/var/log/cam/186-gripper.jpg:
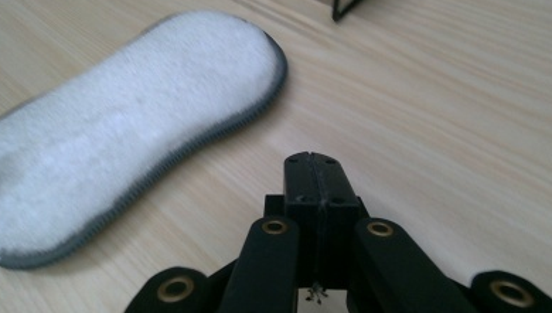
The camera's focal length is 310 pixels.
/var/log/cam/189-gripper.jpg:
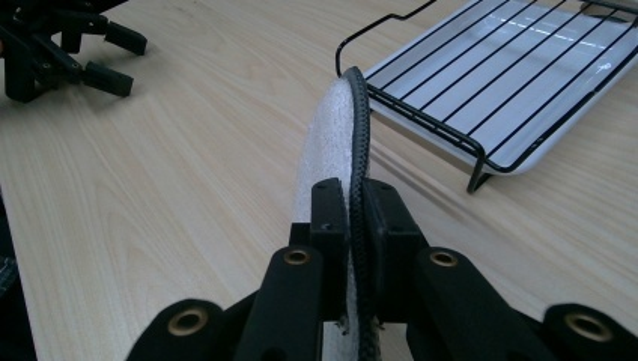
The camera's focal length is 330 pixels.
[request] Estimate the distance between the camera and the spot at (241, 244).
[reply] 21.5 centimeters
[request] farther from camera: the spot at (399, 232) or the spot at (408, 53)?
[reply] the spot at (408, 53)
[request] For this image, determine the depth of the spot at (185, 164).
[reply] 26.9 centimeters
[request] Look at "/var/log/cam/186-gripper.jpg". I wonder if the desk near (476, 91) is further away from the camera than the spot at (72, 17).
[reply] no
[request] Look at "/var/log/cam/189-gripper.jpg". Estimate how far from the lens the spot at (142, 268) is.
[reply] 21.7 centimeters
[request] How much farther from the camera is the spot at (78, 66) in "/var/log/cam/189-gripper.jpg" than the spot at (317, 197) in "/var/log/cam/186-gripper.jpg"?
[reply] 22.4 centimeters
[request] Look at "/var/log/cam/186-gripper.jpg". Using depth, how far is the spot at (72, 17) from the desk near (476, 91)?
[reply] 26.5 centimeters
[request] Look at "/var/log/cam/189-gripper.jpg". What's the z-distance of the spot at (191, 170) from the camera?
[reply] 26.3 centimeters
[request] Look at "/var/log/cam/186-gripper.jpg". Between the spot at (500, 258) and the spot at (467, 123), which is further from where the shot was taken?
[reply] the spot at (467, 123)
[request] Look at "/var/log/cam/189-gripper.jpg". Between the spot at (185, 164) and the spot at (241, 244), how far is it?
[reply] 9.6 centimeters
